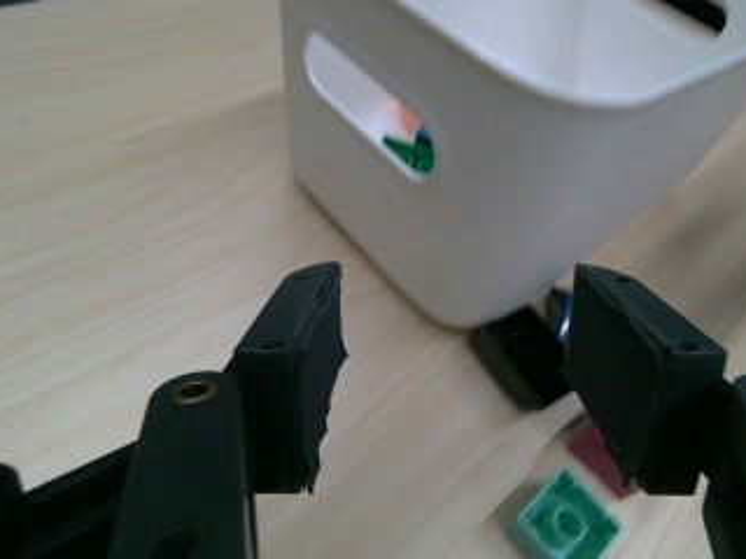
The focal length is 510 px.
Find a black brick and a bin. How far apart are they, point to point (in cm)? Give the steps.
Black brick: at (518, 355), depth ~ 24.0 cm
Bin: at (528, 150), depth ~ 15.9 cm
Offset across the image ~ 7.8 cm
Depth offset = 24.0 - 15.9 = 8.1 cm
Total distance = sqrt(offset across the image**2 + depth offset**2) = sqrt(7.8**2 + 8.1**2) = 11.2 cm
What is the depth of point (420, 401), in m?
0.240
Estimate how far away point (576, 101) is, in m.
0.142
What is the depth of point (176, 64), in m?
0.359
